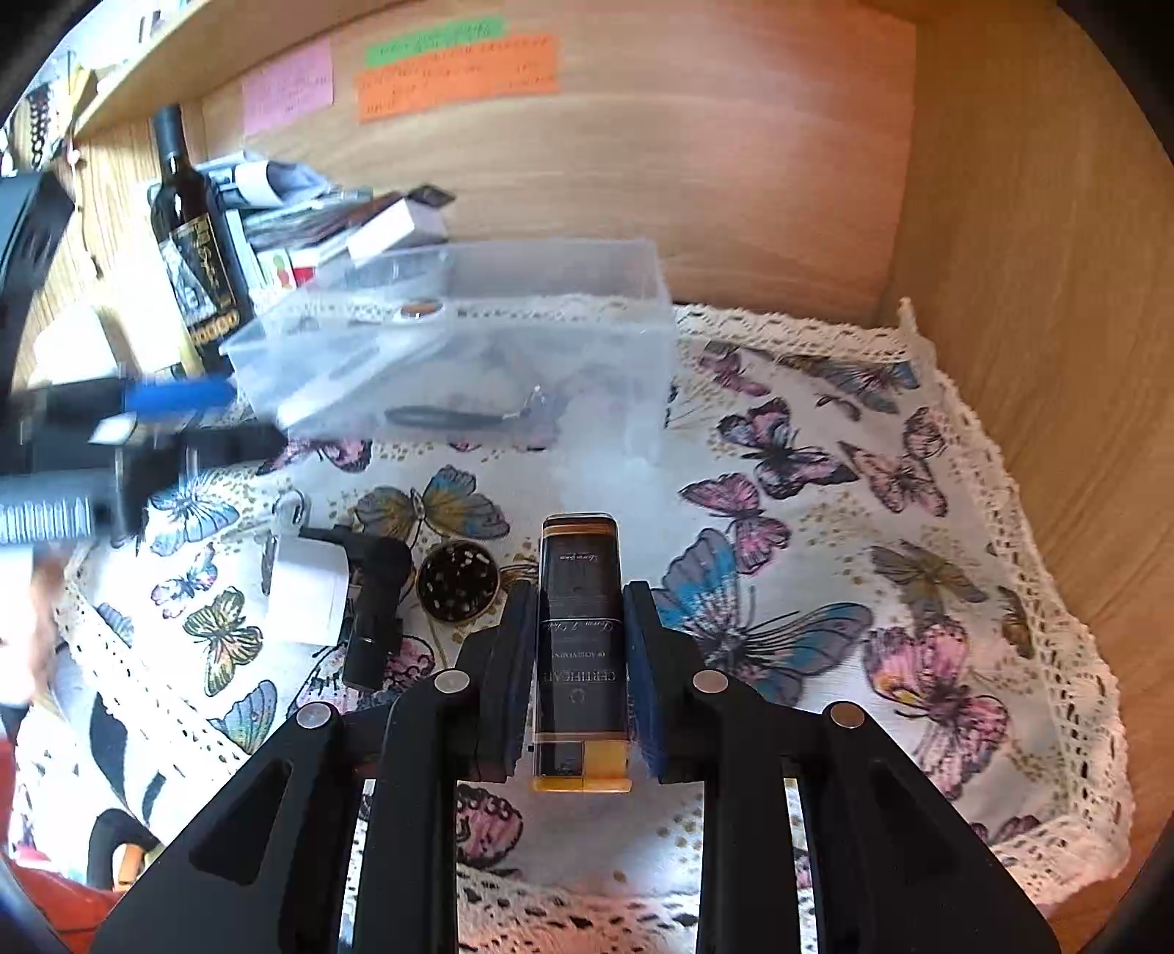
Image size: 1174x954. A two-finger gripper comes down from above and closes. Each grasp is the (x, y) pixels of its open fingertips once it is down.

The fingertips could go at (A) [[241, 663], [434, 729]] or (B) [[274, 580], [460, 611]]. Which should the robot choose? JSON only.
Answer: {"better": "B", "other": "slips"}

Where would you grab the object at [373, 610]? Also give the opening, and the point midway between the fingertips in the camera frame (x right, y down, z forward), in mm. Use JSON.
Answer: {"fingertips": [[267, 587], [453, 635]], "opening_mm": 90, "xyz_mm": [-87, 47, 152]}

